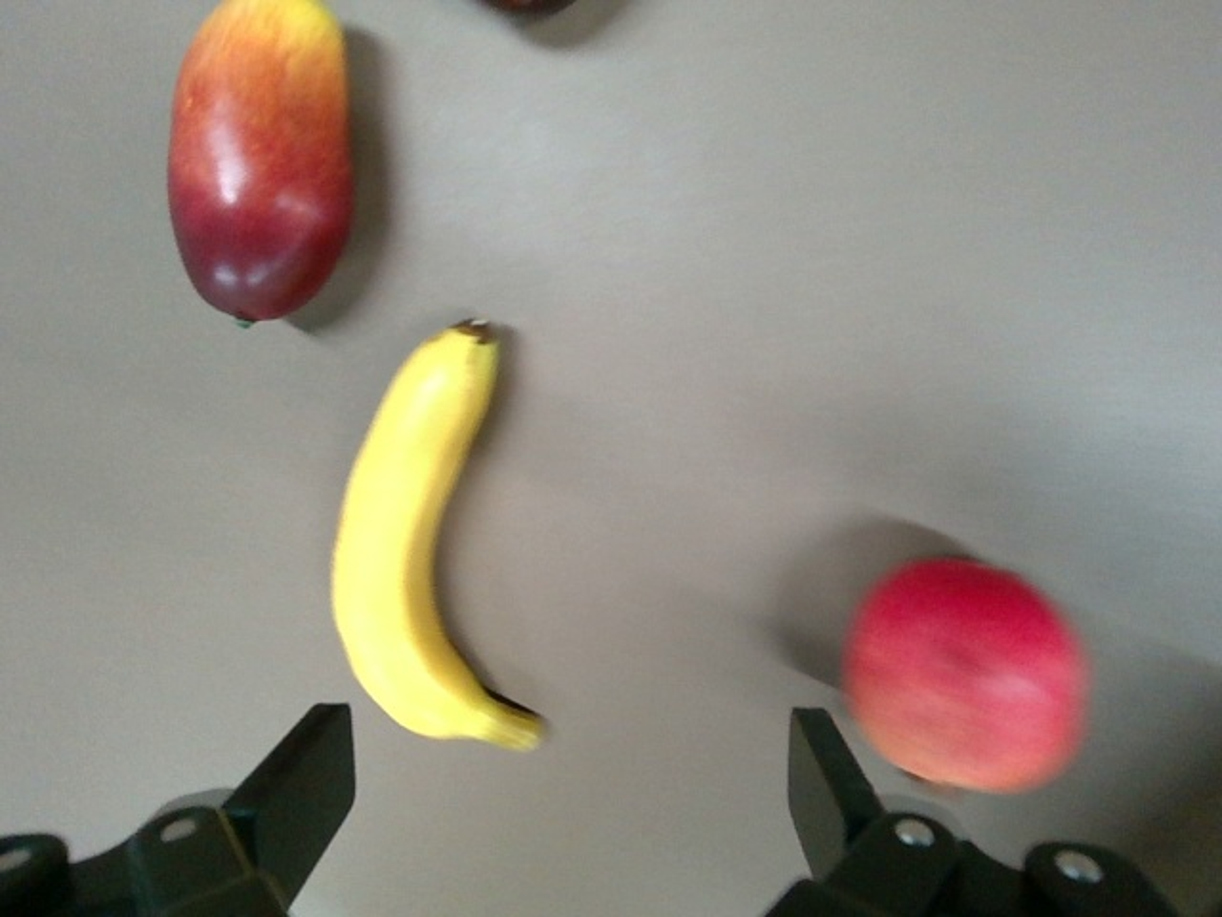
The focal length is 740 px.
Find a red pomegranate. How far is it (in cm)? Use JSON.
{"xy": [965, 673], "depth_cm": 23.2}
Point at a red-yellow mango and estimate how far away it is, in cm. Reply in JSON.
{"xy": [260, 155], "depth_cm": 26.1}
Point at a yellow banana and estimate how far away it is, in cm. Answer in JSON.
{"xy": [405, 545], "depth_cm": 30.5}
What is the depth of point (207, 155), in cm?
26.1
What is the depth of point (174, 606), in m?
0.38
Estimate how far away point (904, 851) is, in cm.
10.1
